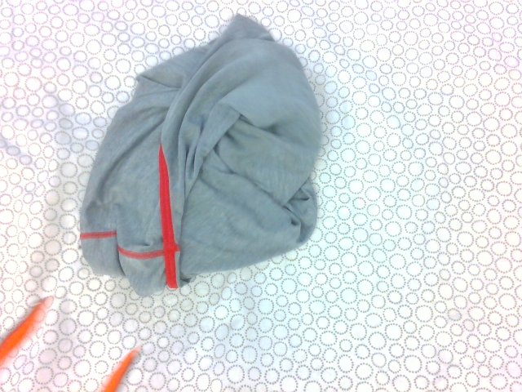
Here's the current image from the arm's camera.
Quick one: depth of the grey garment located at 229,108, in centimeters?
roughly 39.8 cm
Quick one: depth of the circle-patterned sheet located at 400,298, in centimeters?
roughly 43.7 cm
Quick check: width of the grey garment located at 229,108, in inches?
roughly 8.2 in
